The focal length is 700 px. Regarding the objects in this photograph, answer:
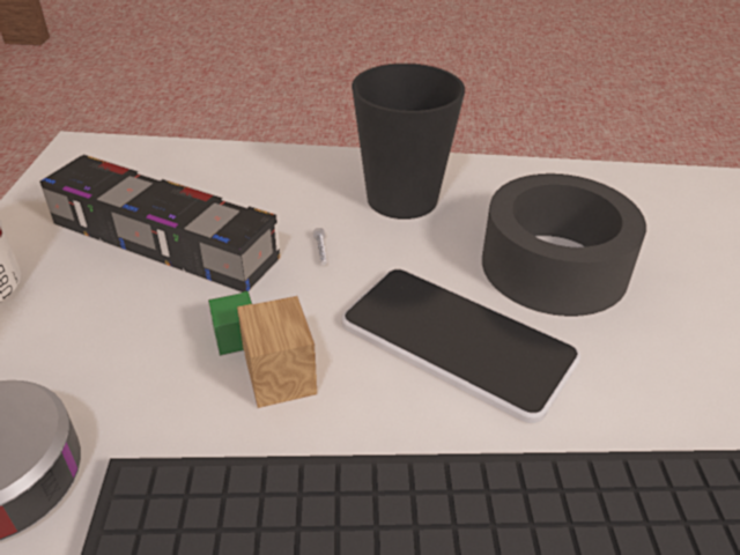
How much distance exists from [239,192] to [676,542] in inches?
16.31

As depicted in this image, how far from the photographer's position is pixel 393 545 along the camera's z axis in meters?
0.332

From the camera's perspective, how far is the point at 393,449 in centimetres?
39.4

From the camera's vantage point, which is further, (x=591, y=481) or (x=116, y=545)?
(x=591, y=481)

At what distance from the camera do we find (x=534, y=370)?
1.412 feet

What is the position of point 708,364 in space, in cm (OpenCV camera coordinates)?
(21.7, 5.6, 44.7)

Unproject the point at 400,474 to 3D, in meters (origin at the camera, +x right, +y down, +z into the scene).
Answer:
(0.016, 0.102, 0.362)

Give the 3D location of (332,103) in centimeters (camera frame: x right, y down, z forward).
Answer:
(-12.0, -55.4, 222.3)

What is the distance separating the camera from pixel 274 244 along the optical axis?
0.508 meters

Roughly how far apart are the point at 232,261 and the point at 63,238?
0.157 m

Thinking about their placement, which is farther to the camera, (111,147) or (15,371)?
(111,147)

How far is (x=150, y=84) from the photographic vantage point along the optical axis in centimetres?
230.7

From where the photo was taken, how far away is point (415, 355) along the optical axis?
1.439 feet

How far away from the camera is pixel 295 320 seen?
40.9cm

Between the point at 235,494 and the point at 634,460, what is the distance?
8.25 inches

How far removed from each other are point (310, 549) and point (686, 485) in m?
0.195

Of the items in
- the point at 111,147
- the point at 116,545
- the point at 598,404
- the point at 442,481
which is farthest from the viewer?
the point at 111,147

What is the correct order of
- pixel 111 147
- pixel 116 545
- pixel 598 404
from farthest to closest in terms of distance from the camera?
pixel 111 147 → pixel 598 404 → pixel 116 545

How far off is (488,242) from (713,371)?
167mm

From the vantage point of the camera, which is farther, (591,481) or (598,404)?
(598,404)

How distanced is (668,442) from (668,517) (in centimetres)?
6.5

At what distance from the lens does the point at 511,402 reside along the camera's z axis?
16.17 inches

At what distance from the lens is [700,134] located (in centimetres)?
210.0
